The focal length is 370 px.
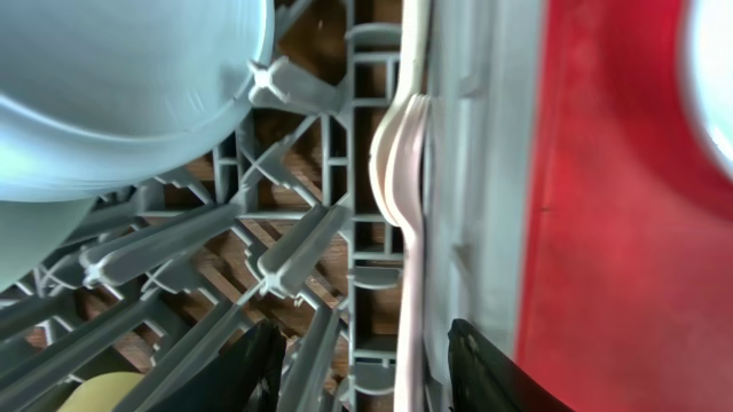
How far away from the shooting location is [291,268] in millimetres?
109

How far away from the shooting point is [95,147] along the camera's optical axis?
0.271 feet

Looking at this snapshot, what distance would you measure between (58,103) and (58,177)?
0.80 inches

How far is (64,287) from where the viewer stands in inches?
7.99

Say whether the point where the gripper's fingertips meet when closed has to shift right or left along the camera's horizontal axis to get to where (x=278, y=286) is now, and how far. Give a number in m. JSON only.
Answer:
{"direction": "left", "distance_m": 0.024}

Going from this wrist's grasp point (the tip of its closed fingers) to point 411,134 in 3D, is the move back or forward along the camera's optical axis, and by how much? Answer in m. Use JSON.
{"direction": "forward", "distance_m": 0.058}

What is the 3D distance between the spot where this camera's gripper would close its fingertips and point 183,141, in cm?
7.0

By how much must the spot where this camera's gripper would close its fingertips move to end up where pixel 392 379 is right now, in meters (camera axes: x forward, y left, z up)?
(0.096, -0.014, -0.055)

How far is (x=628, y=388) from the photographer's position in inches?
7.75

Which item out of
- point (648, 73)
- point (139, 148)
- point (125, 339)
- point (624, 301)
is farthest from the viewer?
point (125, 339)

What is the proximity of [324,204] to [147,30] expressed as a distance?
0.343 feet

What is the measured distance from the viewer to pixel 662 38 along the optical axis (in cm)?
16.2

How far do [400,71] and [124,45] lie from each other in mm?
102

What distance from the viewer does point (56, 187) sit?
0.091 meters

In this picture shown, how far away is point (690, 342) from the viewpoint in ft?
0.619

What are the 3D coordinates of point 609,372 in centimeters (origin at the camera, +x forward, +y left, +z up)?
(19.6, -12.9, -8.8)

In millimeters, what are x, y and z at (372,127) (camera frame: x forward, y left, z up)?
(175, -3, 37)

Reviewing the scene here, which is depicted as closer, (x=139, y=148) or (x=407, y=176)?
(x=139, y=148)

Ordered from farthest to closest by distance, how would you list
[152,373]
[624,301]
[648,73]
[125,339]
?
[125,339] > [624,301] > [648,73] > [152,373]

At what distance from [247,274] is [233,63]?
124 mm

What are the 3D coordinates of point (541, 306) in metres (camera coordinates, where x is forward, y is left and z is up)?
(0.192, -0.090, -0.051)

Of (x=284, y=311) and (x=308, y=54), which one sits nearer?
(x=308, y=54)

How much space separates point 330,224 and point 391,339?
8.3 cm

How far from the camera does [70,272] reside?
0.592ft

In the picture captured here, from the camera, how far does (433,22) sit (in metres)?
0.146

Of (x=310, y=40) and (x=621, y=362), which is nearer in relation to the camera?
(x=310, y=40)

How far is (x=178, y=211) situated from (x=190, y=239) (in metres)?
0.050
